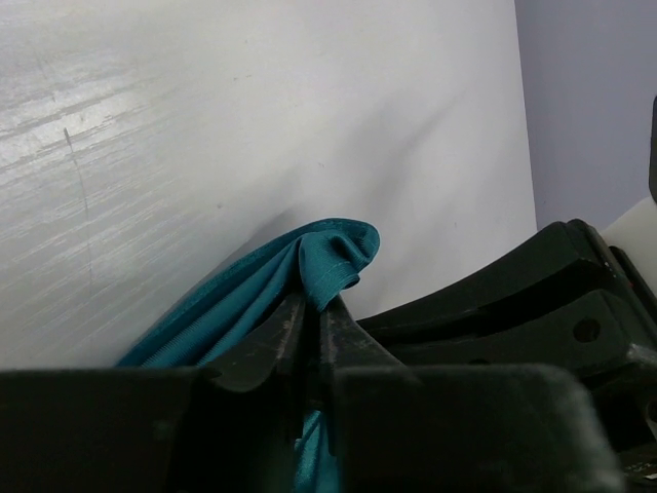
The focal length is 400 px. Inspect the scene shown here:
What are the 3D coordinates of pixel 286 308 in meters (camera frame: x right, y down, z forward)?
(-0.013, 0.016, 0.118)

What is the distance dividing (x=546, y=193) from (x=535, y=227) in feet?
0.173

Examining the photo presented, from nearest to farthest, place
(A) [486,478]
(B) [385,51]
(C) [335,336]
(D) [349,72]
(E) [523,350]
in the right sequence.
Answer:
(A) [486,478], (C) [335,336], (E) [523,350], (D) [349,72], (B) [385,51]

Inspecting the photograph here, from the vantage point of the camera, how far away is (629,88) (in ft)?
1.584

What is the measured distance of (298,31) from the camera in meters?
0.174

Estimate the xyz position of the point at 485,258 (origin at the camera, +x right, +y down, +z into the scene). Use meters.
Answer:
(0.155, 0.006, 0.404)

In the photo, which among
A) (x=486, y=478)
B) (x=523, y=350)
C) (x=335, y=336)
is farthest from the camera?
(x=523, y=350)

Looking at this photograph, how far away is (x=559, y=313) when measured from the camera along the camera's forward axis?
0.393 ft

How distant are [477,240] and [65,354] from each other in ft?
1.152

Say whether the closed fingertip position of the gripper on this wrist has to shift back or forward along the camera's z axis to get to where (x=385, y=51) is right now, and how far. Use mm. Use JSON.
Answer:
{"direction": "forward", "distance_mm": 85}

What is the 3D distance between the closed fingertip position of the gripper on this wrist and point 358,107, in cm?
11.5

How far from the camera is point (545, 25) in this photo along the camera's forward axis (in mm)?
488

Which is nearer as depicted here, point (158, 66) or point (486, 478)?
point (486, 478)

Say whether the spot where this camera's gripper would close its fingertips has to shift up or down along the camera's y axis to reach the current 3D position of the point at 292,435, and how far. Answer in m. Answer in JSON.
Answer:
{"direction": "down", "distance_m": 0.034}

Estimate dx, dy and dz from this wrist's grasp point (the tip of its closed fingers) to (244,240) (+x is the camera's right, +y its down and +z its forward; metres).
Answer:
(-0.028, -0.021, 0.005)

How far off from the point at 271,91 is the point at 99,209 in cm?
8.4

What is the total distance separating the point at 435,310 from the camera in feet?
0.482

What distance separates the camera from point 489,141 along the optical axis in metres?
0.403

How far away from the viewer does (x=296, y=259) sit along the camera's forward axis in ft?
0.480

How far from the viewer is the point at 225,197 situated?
147mm

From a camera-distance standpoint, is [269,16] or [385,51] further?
[385,51]

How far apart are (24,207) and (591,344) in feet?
0.497

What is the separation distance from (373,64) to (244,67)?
3.87 inches

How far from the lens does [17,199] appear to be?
9.7 cm

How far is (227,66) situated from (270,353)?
0.110 meters

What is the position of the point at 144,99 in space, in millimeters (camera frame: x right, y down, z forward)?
(-57, -47, 121)

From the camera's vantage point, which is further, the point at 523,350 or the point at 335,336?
the point at 523,350
